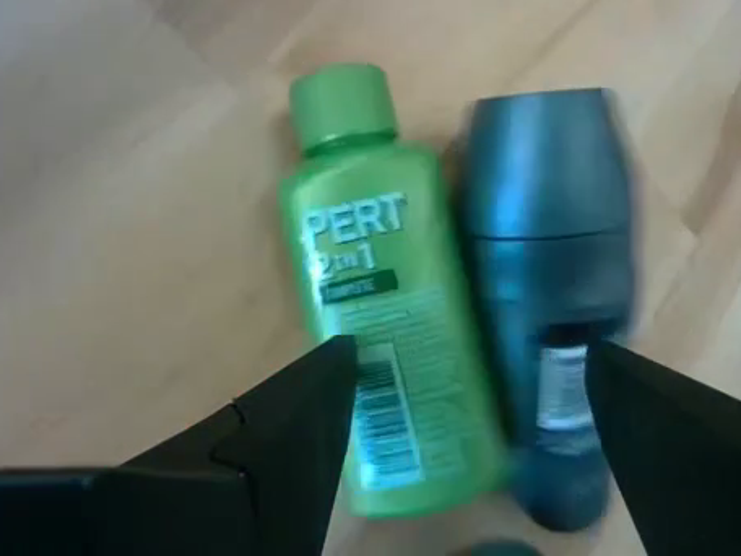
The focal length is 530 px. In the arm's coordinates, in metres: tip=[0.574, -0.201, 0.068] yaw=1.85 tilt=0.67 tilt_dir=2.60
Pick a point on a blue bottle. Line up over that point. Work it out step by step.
Blue bottle: at (546, 197)
Going straight down, the gripper lands at: (441, 356)
Offset right in the picture ≈ 0.024 m
Offset up in the picture ≈ 0.037 m
Picture right, in the arm's axes = (cos(yaw), sin(yaw)) = (cos(1.85), sin(1.85)) = (-0.276, 0.961)
Picture up, in the arm's axes = (-sin(yaw), cos(yaw)) = (-0.961, -0.276)
Move = offset right * picture right + offset up * picture up = 0.024 * (-0.276, 0.961) + 0.037 * (-0.961, -0.276) = (-0.042, 0.013) m
New position = tip + move = (0.574, -0.201) + (-0.042, 0.013) = (0.532, -0.188) m
Distance to move = sqrt((-0.042)^2 + 0.013^2) = 0.044 m
Lined up already (within 0.02 m)? 0.044 >= 0.02, so no
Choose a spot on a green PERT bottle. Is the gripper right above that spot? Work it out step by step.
Green PERT bottle: at (384, 295)
Going straight down, the gripper lands at: (441, 356)
Offset right in the picture ≈ -0.013 m
Offset up in the picture ≈ 0.013 m
Picture right, in the arm's axes = (cos(yaw), sin(yaw)) = (cos(1.85), sin(1.85)) = (-0.276, 0.961)
Picture up, in the arm's axes = (-sin(yaw), cos(yaw)) = (-0.961, -0.276)
Move = offset right * picture right + offset up * picture up = -0.013 * (-0.276, 0.961) + 0.013 * (-0.961, -0.276) = (-0.009, -0.016) m
New position = tip + move = (0.574, -0.201) + (-0.009, -0.016) = (0.565, -0.217) m
Distance to move = sqrt((-0.009)^2 + (-0.016)^2) = 0.018 m
Lined up (within 0.02 m)? 0.018 < 0.02, so yes
